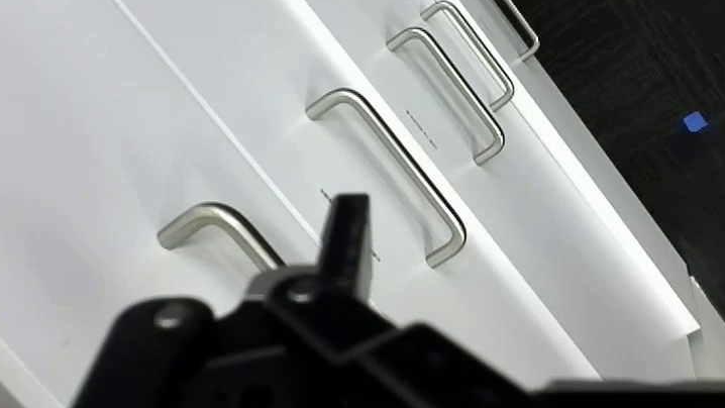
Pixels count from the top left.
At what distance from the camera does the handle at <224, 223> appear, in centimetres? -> 25.0 cm
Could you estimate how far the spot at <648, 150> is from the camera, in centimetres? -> 96.5 cm
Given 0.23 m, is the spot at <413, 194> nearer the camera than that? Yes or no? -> no
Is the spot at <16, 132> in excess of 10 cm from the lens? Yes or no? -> yes
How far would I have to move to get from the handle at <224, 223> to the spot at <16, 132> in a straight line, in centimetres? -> 6.9 cm
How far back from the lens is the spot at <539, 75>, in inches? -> 32.4 in
